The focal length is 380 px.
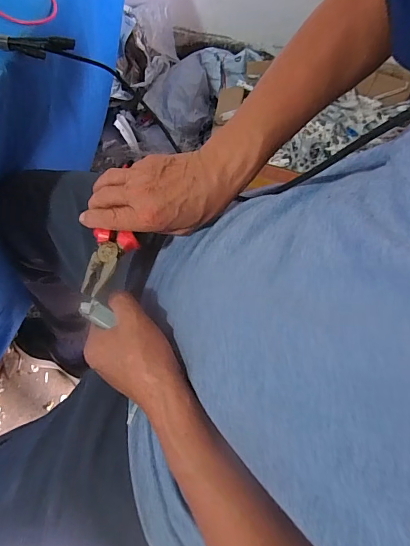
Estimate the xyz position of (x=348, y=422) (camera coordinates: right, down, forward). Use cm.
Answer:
(7.2, 7.5, 24.0)

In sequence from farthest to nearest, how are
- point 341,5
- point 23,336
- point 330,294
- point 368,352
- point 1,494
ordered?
1. point 23,336
2. point 1,494
3. point 341,5
4. point 330,294
5. point 368,352

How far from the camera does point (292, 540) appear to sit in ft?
0.905

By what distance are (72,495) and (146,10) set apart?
987mm

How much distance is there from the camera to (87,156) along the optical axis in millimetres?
609

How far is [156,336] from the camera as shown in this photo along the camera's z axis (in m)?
0.334

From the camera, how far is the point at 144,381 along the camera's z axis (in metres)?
0.319

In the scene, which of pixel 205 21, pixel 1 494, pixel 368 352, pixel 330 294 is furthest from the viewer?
pixel 205 21

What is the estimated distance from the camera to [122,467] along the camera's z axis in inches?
14.12

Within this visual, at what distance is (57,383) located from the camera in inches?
34.59

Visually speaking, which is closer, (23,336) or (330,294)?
(330,294)

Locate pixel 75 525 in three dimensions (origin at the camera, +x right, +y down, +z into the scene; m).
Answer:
(-0.112, 0.203, 0.339)

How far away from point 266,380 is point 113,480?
0.178 metres

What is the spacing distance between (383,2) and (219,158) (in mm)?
185

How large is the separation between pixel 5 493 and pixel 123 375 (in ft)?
0.551

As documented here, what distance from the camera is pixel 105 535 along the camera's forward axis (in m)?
0.336

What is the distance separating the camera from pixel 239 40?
0.978 metres

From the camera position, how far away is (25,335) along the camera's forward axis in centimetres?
83.9

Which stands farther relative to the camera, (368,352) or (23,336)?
(23,336)

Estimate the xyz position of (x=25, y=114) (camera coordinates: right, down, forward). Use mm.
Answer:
(-247, -218, 461)

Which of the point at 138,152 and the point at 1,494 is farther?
the point at 138,152

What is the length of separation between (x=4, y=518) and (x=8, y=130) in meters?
0.419

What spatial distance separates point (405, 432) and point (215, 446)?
12.8 centimetres
